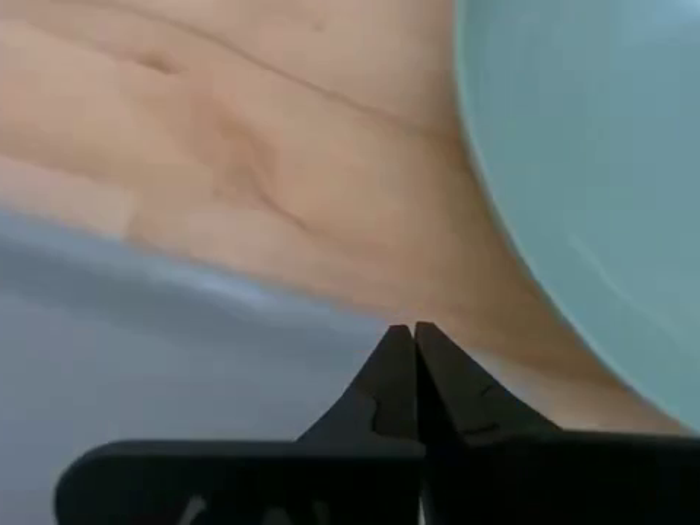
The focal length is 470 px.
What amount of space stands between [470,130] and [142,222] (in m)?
0.11

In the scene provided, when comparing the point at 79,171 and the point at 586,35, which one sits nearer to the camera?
the point at 79,171

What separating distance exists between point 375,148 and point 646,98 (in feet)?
0.39

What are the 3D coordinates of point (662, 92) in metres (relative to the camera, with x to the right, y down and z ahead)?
(0.132, -0.071, 0.195)

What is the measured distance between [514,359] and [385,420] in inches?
4.52

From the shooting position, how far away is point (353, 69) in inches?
6.83

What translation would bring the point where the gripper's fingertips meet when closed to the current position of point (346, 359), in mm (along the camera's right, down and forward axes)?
(-13, 12, 46)

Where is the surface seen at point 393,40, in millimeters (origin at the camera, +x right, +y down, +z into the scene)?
(16, -84, 179)

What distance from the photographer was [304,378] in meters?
0.15

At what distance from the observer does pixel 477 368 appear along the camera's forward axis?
81mm

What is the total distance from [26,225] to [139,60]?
0.07 metres

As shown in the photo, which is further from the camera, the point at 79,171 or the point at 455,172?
the point at 455,172

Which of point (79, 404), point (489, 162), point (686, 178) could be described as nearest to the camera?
point (79, 404)

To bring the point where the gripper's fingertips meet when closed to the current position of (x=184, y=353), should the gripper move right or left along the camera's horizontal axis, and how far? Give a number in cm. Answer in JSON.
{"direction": "left", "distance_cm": 6.3}

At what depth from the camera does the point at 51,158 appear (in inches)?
5.92

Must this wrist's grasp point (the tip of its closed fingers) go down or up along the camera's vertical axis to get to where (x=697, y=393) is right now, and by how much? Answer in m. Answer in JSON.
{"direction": "down", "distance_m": 0.023}

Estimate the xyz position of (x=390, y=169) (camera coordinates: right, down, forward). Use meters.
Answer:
(0.014, -0.033, 0.169)

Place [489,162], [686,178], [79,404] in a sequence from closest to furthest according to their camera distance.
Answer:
[79,404] → [489,162] → [686,178]

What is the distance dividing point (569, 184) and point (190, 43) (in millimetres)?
146

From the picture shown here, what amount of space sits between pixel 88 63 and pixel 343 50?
8.7 cm

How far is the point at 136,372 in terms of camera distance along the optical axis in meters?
0.14

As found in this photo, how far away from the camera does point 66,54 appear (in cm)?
15.7

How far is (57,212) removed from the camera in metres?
0.15

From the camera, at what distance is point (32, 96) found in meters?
0.15

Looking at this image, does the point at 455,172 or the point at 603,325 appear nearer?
the point at 603,325

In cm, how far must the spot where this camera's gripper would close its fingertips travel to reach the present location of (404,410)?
4.2

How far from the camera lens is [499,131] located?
165mm
